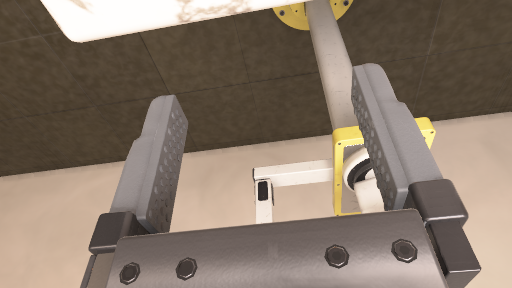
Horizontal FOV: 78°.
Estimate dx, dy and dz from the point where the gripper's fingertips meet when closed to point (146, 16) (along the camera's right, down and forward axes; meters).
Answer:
(-0.158, -0.161, 0.322)

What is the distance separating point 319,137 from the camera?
2.020 metres

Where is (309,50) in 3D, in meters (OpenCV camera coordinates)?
(0.262, -0.457, 1.557)

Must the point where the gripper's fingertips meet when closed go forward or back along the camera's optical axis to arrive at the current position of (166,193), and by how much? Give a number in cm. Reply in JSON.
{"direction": "back", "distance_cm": 2.2}

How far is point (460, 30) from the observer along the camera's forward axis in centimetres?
148.5

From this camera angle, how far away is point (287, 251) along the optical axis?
2.61 inches

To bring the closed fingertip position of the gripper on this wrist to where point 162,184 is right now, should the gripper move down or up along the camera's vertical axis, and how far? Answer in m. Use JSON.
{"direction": "down", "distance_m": 0.033}

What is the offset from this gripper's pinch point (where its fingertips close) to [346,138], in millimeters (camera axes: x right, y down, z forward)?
(146, 10, 395)

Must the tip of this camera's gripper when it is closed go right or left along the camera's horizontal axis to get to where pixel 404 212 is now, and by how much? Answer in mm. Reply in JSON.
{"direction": "right", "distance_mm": 28}

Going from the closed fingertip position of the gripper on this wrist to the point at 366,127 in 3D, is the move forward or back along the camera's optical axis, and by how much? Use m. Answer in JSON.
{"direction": "back", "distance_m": 0.024}

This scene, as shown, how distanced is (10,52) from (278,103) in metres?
1.366

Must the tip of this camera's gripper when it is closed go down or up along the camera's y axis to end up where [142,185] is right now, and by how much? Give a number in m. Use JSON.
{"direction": "down", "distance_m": 0.032}

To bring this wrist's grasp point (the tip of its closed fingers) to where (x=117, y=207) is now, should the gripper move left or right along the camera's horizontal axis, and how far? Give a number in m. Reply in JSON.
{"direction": "left", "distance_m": 0.044}

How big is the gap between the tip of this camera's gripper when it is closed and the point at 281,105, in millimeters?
1716

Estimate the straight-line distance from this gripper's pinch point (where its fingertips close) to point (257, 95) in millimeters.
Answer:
1659

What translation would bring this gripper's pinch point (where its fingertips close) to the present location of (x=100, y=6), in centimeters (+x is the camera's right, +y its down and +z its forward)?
(-21.8, -17.0, 31.0)

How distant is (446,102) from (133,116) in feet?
5.965

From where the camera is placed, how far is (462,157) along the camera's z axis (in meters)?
1.745

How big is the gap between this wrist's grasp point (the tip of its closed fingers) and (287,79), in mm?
1601

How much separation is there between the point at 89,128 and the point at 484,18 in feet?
7.126
